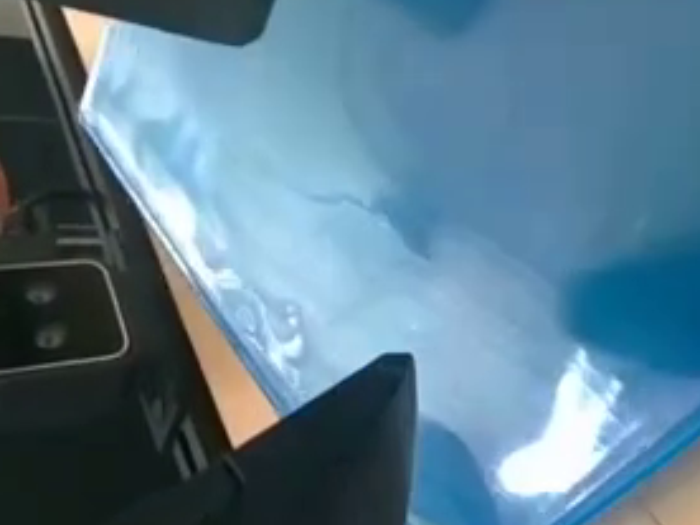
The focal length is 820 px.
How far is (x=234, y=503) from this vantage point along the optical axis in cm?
6.8

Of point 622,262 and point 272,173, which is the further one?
point 272,173

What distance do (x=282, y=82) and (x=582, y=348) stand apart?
3.41 inches

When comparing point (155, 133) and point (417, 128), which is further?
point (155, 133)

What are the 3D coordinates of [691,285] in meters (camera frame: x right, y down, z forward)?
(0.044, 0.003, 0.099)

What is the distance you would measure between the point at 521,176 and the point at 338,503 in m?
0.065

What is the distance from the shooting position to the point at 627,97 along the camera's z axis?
105 mm

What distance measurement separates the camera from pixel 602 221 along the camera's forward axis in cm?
11.0

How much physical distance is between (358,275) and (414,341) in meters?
0.019

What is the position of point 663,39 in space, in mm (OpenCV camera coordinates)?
(40, -29, 100)

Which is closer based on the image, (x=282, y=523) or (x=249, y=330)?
(x=282, y=523)

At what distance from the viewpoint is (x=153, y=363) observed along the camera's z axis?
9.35 inches

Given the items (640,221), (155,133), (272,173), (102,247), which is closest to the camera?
(640,221)

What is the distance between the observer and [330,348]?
164 millimetres

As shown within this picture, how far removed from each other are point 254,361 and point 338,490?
0.115 m

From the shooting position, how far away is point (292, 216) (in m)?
0.171

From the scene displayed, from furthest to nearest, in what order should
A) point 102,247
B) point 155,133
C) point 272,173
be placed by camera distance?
point 102,247 > point 155,133 > point 272,173

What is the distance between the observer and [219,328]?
0.643 ft

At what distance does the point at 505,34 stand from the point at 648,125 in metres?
0.029

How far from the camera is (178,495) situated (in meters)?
0.071

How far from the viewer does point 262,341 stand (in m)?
0.183

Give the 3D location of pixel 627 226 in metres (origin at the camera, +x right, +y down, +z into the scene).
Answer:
(0.037, -0.005, 0.106)

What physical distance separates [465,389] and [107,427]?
0.486 feet
